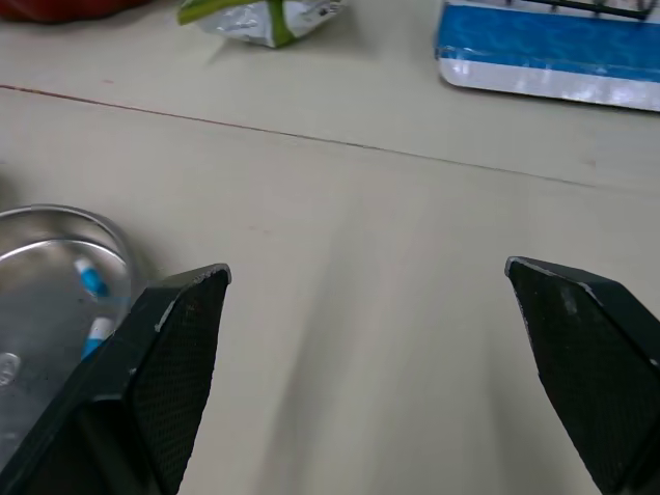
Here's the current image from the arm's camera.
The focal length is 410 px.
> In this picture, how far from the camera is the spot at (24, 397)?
It's about 159 millimetres away.
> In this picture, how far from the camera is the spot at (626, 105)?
It's about 278 millimetres away.
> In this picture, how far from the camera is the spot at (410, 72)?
It's about 325 millimetres away.
